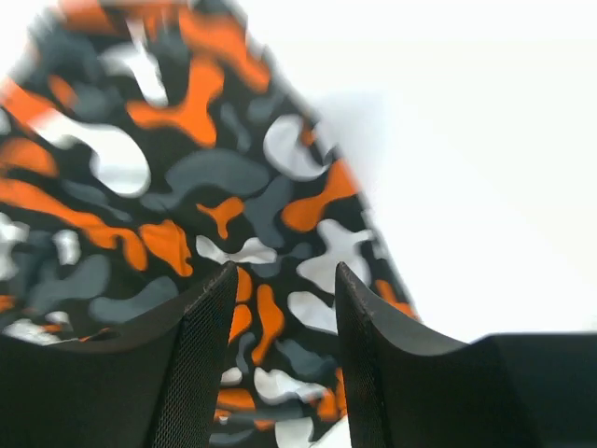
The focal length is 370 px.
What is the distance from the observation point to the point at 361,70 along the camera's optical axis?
0.27 meters

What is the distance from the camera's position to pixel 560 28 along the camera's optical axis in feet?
0.95

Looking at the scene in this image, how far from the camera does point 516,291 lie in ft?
0.97

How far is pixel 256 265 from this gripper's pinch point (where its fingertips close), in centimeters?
8.3

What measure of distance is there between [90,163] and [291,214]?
0.389ft

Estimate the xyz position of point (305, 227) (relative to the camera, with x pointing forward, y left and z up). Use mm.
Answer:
(234, -4, 0)

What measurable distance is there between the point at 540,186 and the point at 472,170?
0.06 metres

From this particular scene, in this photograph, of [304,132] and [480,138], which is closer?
[304,132]

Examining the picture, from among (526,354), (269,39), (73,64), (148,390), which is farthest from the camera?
(269,39)

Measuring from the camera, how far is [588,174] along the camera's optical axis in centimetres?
30.1

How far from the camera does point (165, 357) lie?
0.232 feet

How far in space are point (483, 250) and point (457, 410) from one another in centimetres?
28.0

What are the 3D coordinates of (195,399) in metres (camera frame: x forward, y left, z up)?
(0.091, 0.026, -0.043)

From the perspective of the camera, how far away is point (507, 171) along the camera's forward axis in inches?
11.42

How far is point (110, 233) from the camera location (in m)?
0.21

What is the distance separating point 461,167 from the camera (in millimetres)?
284

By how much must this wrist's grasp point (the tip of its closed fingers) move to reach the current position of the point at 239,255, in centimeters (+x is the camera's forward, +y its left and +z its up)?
(7.8, 3.1, -0.1)

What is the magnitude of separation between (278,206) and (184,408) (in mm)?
155

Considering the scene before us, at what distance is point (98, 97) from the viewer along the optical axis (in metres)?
0.20

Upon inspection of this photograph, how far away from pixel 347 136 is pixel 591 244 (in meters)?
0.23

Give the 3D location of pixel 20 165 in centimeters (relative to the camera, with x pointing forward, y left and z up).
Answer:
(19.8, 15.2, 3.4)

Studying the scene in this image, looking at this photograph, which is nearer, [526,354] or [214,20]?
[526,354]

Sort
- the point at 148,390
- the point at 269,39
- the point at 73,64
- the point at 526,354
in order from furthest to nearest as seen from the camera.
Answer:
the point at 269,39
the point at 73,64
the point at 148,390
the point at 526,354

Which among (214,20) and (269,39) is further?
(269,39)

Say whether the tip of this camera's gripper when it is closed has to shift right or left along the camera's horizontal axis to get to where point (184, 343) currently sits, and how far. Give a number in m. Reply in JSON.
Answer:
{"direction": "left", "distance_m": 0.020}

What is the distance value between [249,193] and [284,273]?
5.5cm

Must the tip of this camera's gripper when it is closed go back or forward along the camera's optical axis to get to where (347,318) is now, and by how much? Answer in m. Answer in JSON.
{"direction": "back", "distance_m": 0.042}
